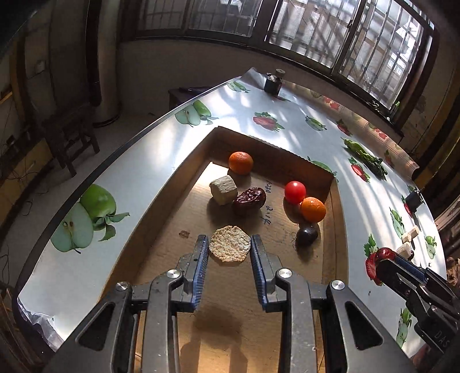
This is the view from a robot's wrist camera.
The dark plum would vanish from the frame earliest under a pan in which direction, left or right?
left
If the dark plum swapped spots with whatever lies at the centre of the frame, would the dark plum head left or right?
left
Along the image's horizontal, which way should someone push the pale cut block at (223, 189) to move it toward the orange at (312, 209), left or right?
right
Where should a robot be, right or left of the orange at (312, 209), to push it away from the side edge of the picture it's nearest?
right
